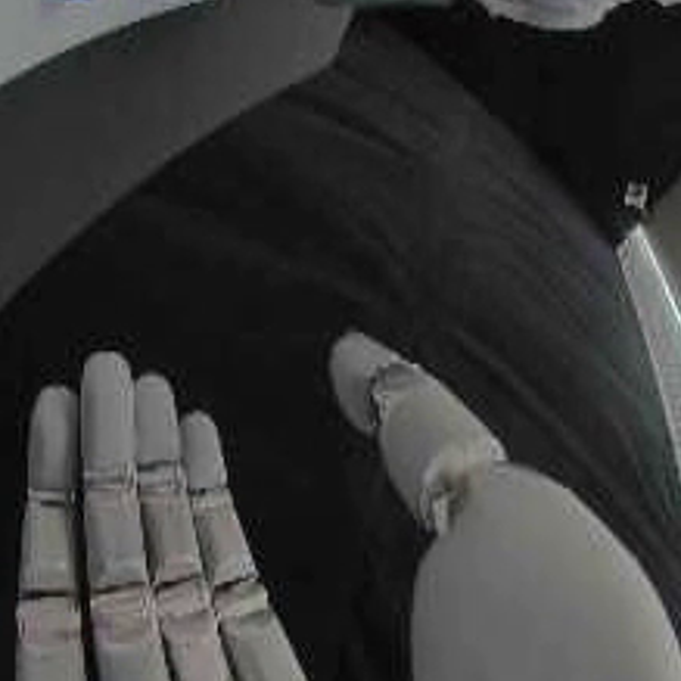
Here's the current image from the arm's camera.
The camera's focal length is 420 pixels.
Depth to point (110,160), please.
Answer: Roughly 30.9 cm.
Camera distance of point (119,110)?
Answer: Roughly 28.7 cm.
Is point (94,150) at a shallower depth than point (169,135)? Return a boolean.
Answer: True
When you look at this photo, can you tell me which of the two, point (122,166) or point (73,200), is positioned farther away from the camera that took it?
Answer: Point (122,166).
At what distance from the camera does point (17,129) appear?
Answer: Roughly 19.4 cm.
